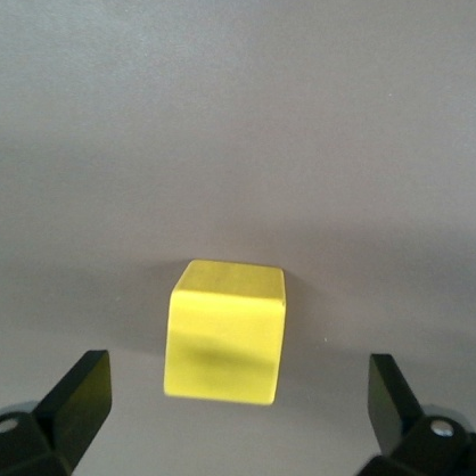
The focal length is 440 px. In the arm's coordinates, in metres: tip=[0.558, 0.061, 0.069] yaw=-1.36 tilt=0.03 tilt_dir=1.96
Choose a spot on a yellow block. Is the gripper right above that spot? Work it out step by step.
Yellow block: pixel (228, 305)
Spot straight below the gripper: (247, 341)
Offset right in the picture: about -0.008 m
Offset up in the picture: about 0.014 m
Picture right, in the arm's axes = (cos(yaw), sin(yaw)) = (cos(-1.36), sin(-1.36)) = (0.209, -0.978)
Picture up, in the arm's axes = (-sin(yaw), cos(yaw)) = (0.978, 0.209)
Move = offset right * picture right + offset up * picture up = -0.008 * (0.209, -0.978) + 0.014 * (0.978, 0.209) = (0.012, 0.011) m
Goal = tip + move = (0.558, 0.061) + (0.012, 0.011) = (0.570, 0.072) m
Length of the move = sqrt(0.012^2 + 0.011^2) = 0.016 m
Lined up (within 0.02 m)? 0.016 < 0.02, so yes
